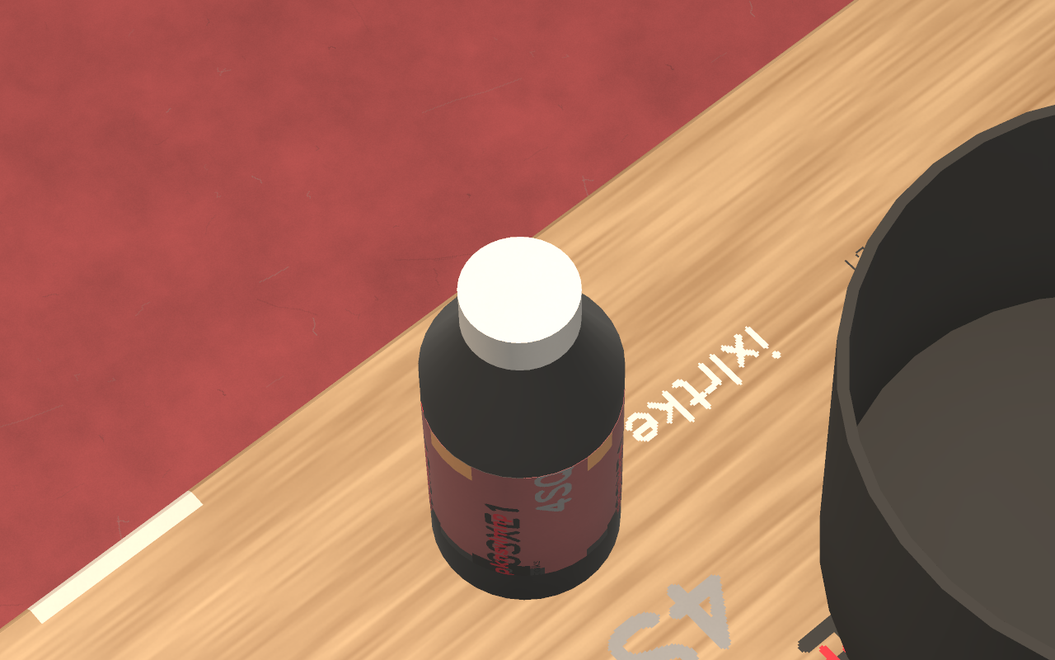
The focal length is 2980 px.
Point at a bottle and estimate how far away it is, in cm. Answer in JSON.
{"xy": [522, 423], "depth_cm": 73.0}
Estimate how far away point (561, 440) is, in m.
0.734
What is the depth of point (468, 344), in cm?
72.3
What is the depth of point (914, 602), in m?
0.721
